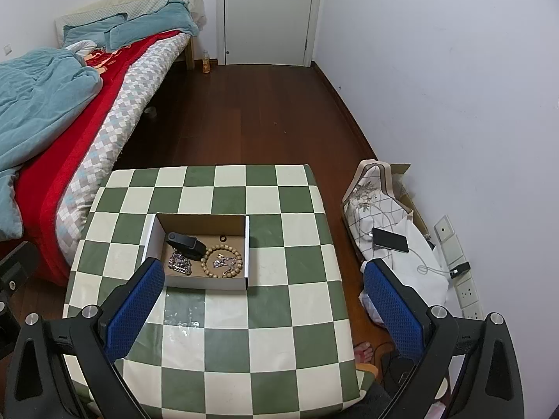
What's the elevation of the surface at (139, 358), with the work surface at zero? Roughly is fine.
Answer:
0 cm.
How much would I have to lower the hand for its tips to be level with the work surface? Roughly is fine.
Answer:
30 cm.
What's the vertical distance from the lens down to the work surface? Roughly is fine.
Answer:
42 cm.
